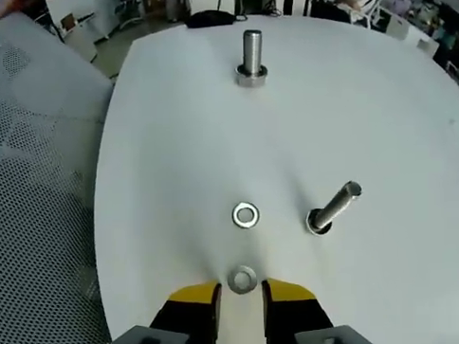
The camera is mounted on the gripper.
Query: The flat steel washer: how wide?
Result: 2.0 cm
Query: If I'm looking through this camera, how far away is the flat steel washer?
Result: 12.6 cm
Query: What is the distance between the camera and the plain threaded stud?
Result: 10.3 cm
